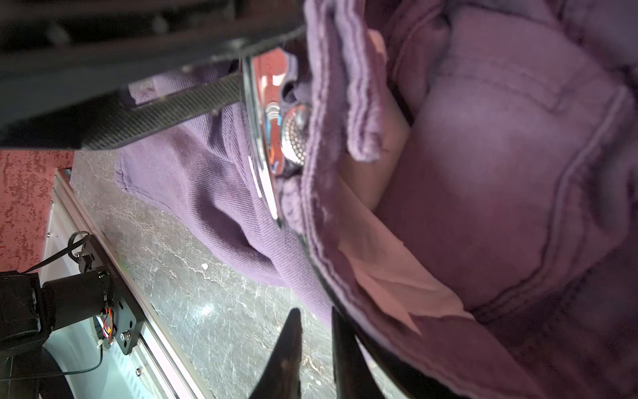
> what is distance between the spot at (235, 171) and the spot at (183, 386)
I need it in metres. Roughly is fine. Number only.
0.29
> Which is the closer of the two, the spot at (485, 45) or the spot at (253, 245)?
spot at (485, 45)
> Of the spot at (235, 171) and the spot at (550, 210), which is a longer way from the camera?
spot at (235, 171)
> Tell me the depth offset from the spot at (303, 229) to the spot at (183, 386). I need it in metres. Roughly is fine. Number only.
0.21
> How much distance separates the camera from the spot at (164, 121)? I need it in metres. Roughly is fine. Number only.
0.10
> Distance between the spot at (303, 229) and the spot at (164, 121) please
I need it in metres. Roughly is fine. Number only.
0.08
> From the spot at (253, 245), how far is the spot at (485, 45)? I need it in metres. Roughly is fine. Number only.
0.15
